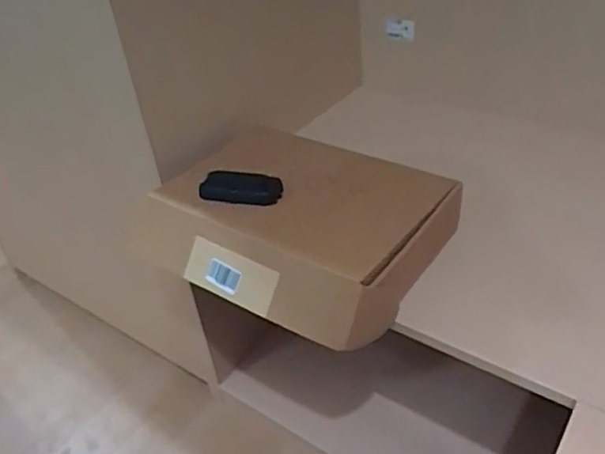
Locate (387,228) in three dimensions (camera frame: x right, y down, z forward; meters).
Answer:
(0.111, 0.003, 0.734)

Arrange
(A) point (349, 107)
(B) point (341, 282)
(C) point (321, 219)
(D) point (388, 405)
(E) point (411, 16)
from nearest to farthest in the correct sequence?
(B) point (341, 282) → (C) point (321, 219) → (D) point (388, 405) → (E) point (411, 16) → (A) point (349, 107)

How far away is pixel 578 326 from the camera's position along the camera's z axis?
1.017 meters

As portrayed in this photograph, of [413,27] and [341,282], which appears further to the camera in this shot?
[413,27]

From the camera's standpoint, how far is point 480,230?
119.6 centimetres

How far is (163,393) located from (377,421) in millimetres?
469

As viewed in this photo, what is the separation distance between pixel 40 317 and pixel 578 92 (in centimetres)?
134.5

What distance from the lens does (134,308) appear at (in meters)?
1.608

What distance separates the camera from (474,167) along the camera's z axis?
1231mm

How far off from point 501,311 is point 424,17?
65.3 cm

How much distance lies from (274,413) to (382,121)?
30.72 inches

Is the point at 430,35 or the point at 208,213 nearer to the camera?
the point at 208,213

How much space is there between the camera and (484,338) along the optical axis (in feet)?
3.563

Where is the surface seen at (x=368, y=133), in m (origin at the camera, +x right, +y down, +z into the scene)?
(0.171, -0.245, 1.470)

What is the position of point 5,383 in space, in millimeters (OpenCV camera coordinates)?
(-688, 362, 1307)

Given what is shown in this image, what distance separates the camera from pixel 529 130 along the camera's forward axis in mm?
1157

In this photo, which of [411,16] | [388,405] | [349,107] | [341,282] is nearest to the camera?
[341,282]

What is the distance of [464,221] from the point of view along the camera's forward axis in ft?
3.953

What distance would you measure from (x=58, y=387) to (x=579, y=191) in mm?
1203

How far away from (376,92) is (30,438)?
1097mm

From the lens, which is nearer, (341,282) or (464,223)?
(341,282)

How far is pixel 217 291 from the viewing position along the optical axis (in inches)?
28.75

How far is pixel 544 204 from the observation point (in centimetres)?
119.5
